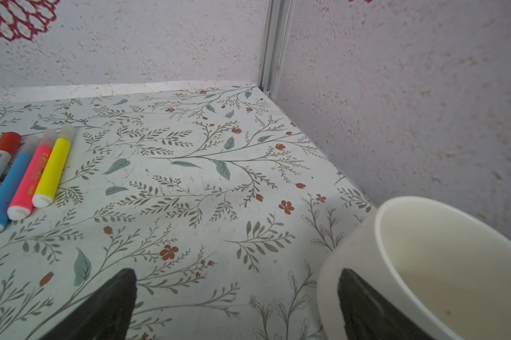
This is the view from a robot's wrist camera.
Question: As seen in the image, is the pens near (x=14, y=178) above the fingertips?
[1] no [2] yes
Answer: 2

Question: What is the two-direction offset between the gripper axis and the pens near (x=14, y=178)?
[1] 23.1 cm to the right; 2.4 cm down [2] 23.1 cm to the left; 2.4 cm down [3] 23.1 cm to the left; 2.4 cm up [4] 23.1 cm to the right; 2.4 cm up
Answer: 2

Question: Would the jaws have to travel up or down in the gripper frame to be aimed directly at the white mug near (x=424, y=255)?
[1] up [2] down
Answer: 2

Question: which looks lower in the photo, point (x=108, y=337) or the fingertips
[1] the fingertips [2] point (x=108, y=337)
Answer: 2

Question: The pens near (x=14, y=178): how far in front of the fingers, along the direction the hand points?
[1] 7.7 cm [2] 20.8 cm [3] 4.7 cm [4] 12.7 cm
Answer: 4

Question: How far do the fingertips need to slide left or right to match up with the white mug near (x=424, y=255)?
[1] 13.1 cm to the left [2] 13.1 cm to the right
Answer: 2

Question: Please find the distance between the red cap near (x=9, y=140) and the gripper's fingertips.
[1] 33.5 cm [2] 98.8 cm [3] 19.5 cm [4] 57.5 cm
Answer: 1

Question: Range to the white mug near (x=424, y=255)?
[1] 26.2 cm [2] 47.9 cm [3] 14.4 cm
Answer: 3

